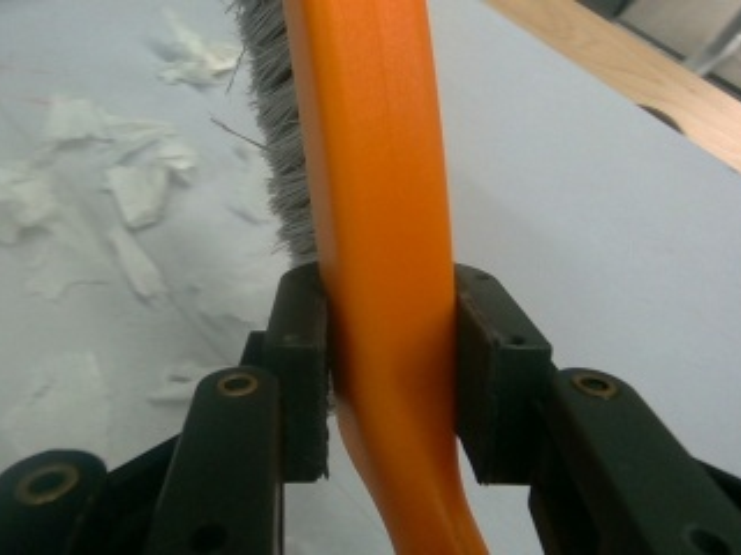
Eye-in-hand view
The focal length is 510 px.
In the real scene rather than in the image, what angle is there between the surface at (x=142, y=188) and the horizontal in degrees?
7
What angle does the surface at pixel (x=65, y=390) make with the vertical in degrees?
89
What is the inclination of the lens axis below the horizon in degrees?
60
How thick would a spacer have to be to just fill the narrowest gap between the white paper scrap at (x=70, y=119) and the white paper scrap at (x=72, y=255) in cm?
4.8
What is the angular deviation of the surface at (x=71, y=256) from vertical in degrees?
85
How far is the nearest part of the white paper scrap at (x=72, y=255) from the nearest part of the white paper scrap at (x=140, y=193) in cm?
1.4
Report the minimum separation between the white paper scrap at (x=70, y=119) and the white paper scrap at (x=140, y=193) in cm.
2.6
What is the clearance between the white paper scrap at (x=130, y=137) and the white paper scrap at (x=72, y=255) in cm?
3.5
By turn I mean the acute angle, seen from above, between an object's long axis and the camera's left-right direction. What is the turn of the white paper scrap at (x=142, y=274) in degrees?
54
